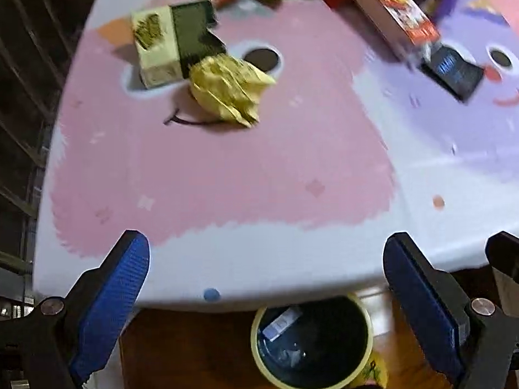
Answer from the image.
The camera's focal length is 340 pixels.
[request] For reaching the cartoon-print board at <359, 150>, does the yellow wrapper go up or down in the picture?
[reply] Down
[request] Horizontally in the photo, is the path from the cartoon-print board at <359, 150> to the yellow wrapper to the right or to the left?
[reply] Left
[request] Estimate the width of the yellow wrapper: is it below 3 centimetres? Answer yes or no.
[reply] No
